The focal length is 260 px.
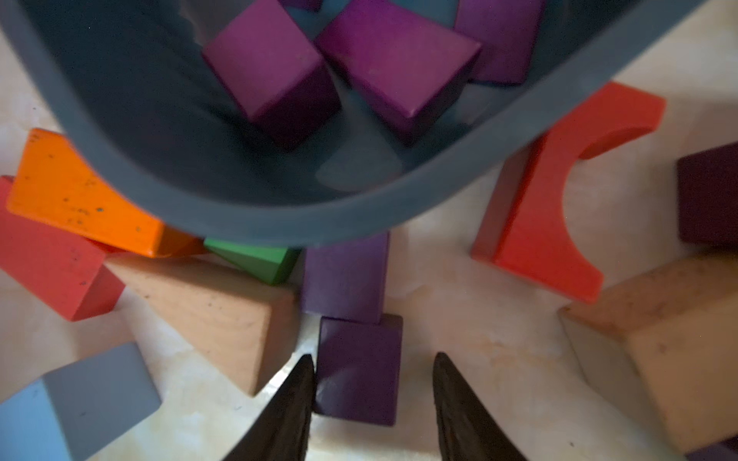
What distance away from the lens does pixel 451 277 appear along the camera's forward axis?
100mm

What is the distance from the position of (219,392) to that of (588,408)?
14.1 cm

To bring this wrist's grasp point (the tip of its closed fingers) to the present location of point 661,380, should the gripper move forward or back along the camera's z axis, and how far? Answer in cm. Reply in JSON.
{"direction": "back", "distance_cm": 2.9}

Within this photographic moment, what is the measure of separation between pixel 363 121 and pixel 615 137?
0.273ft

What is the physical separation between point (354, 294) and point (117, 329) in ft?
0.35

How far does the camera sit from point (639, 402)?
0.233 feet

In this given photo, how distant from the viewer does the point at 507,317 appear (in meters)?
0.10

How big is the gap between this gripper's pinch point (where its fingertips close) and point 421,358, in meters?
0.02

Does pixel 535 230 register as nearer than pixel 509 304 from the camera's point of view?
Yes

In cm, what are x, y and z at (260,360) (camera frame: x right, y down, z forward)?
(-3.3, 3.8, 7.7)

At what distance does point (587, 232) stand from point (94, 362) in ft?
0.61

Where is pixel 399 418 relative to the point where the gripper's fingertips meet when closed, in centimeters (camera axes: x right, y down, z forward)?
(1.1, 1.9, 0.3)

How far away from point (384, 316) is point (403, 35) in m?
0.09

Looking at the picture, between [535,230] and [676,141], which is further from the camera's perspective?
[676,141]

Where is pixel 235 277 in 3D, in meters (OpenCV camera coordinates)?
(-0.049, 0.018, 0.093)

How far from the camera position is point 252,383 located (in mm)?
76

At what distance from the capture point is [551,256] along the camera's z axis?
7.0cm

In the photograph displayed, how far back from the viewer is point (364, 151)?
0.343 feet

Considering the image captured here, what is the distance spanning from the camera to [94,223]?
0.276 feet

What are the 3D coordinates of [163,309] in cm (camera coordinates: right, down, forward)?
(-6.3, 2.5, 7.9)

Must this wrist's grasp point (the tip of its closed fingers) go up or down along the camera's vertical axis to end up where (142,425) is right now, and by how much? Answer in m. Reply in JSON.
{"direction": "down", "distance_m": 0.028}

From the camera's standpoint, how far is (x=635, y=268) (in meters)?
0.10

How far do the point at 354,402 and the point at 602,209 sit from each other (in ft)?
0.36

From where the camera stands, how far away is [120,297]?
112 millimetres

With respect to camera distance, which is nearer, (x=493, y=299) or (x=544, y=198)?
(x=544, y=198)
